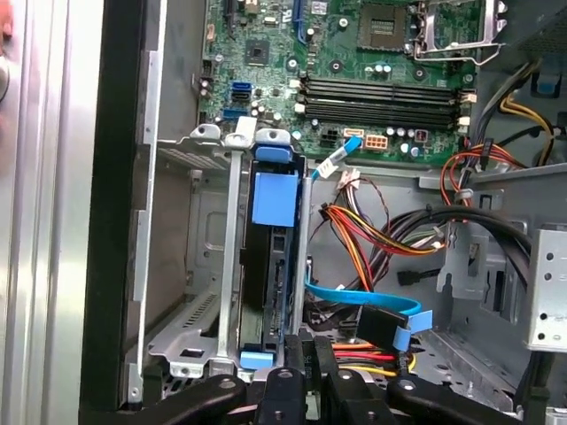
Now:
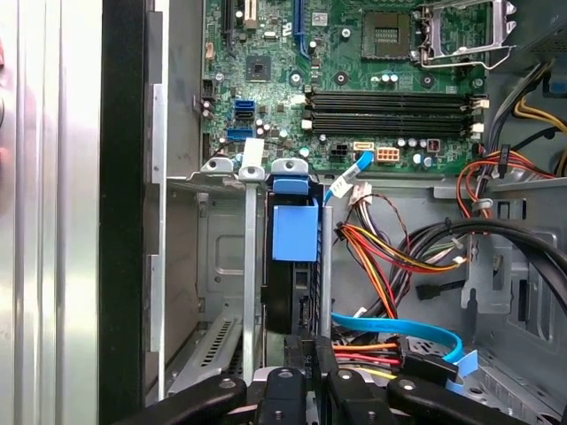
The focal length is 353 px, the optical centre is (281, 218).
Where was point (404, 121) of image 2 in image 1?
[394, 111]
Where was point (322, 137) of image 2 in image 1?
[315, 122]
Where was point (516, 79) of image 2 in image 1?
[505, 77]
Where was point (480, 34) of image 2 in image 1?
[473, 31]
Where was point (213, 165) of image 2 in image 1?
[201, 131]
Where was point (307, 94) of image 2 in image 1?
[302, 79]
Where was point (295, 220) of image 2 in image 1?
[275, 186]
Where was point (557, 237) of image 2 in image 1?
[528, 225]
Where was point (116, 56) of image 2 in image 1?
[116, 22]
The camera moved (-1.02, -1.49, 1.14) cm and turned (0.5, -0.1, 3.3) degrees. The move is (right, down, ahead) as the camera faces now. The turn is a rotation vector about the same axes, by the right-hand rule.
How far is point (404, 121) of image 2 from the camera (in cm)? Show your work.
Match in image 1: (394, 111)
Lens distortion: small
Without the rotation = (394, 111) rotated by (-0.5, 0.1, -3.3) degrees = (388, 108)
Disparity in x = 388 - 404 = -16 px
Pixels from centre = 388 - 281 = 107 px
Depth = (focal length × move right - pixels from centre × move ahead) / disparity = (353 × (-1.02) - 107 × 1.14) / (-16) = (-360.06 - 121.98) / (-16) = -482.04 / (-16) = 30.1 cm
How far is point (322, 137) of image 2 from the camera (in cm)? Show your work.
Match in image 1: (315, 122)
Lens distortion: small
Without the rotation = (315, 122) rotated by (-0.5, 0.1, -3.3) degrees = (310, 123)
Disparity in y = 123 - 137 = -14 px
Pixels from centre = 123 - 218 = -95 px
Depth = (focal length × move down - pixels from centre × move ahead) / disparity = (353 × (-1.49) - (-95) × 1.14) / (-14) = (-525.97 - (-108.3)) / (-14) = -417.67 / (-14) = 29.8 cm
